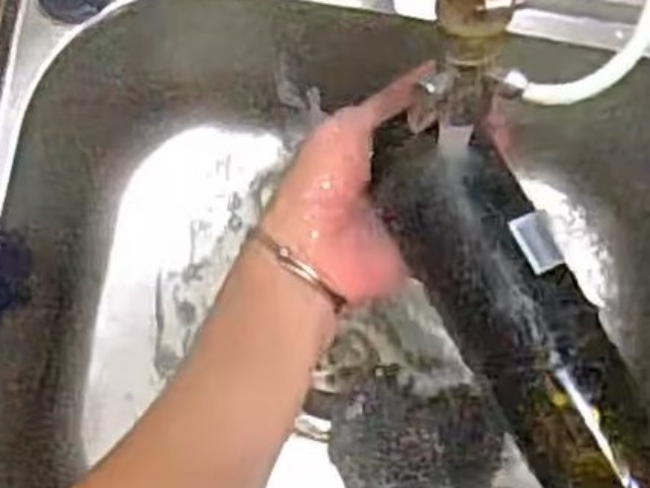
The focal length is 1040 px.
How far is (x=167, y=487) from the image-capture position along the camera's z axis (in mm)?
391

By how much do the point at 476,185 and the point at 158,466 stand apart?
0.19 metres

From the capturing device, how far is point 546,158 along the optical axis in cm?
70.3

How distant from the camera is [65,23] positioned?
53.5 cm

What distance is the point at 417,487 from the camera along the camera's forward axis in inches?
25.41

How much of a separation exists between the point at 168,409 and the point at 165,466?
3.0 cm

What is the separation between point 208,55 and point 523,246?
25.2 centimetres

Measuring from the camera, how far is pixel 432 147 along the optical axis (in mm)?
474

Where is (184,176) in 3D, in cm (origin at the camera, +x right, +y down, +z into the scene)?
(-9.5, -4.5, 69.3)

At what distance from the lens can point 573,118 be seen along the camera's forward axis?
680 millimetres

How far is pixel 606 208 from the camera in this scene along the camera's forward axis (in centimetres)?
68.3

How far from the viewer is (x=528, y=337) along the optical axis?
18.47 inches

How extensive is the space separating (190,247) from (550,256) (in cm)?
29.2

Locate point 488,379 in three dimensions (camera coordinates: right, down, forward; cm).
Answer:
(7.3, 6.3, 48.5)

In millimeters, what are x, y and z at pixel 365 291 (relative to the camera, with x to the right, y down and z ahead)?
(18, 23, 488)

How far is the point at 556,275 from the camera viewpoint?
47.4cm
